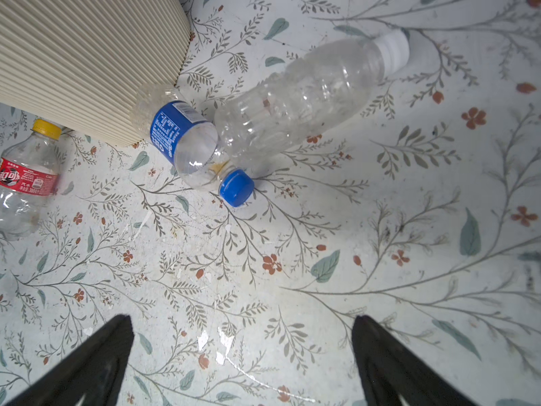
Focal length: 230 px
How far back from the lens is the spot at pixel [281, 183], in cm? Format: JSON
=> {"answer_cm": 23.5}
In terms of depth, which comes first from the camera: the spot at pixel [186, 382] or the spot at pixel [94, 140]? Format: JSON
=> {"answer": "spot at pixel [186, 382]"}
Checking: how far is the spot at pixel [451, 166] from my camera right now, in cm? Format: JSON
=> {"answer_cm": 20.8}
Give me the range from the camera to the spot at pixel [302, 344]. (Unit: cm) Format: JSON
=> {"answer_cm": 21.0}
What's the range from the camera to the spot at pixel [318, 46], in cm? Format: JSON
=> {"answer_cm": 24.7}
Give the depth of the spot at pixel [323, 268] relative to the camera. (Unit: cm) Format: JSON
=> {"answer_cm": 21.6}
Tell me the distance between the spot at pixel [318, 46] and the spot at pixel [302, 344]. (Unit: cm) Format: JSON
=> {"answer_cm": 27.8}
